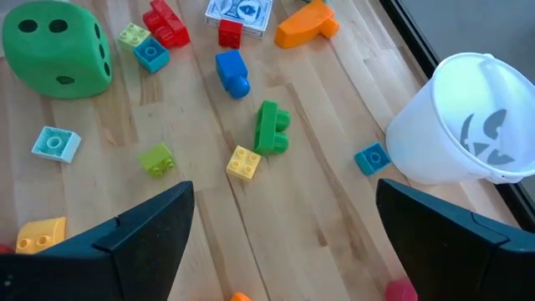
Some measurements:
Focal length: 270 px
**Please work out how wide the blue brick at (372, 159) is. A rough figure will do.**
4 cm

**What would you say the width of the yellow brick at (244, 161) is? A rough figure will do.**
3 cm

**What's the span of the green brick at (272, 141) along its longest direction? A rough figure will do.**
6 cm

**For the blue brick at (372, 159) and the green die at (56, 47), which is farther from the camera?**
The blue brick

